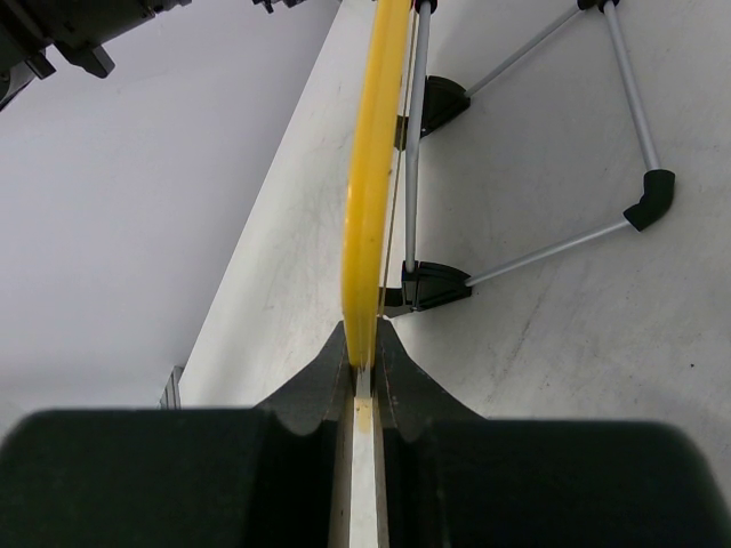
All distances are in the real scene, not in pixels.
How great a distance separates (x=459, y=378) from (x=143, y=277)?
0.66 meters

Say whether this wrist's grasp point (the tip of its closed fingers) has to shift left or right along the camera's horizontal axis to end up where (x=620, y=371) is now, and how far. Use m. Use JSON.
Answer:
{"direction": "right", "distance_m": 0.103}

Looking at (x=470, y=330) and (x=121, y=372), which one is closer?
(x=470, y=330)

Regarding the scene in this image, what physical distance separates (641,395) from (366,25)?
0.55m

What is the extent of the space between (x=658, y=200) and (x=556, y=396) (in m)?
0.09

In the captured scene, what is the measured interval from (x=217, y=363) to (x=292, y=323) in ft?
0.75

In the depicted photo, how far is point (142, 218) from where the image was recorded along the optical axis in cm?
71.4

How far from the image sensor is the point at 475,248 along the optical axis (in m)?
0.27

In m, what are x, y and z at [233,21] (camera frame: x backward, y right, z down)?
(-0.682, -0.206, -0.400)

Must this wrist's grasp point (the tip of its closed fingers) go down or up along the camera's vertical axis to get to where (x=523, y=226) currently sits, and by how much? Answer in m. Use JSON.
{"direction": "up", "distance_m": 0.047}

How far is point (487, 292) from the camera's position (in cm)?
24.8

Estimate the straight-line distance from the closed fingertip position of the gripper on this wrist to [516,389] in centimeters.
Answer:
10.3

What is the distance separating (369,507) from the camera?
0.27m

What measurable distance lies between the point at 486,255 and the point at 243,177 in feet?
1.96

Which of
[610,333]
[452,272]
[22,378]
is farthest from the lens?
[22,378]

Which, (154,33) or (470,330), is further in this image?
(154,33)

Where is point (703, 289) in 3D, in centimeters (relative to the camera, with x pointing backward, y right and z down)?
(-16.2, 12.3, 0.3)

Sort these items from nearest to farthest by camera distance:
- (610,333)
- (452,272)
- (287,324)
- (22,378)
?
(610,333) → (452,272) → (287,324) → (22,378)

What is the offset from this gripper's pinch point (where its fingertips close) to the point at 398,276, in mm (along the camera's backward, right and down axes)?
(-172, 24, -20)

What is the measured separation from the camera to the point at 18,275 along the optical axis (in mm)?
665

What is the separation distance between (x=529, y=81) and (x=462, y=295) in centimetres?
14.2

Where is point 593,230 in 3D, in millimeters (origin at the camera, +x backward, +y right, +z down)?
(-206, 105, -23)

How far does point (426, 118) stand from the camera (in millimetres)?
333

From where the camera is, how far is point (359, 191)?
0.07 meters

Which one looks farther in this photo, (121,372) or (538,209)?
(121,372)

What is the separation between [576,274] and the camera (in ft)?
0.68

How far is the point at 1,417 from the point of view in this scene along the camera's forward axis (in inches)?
28.15
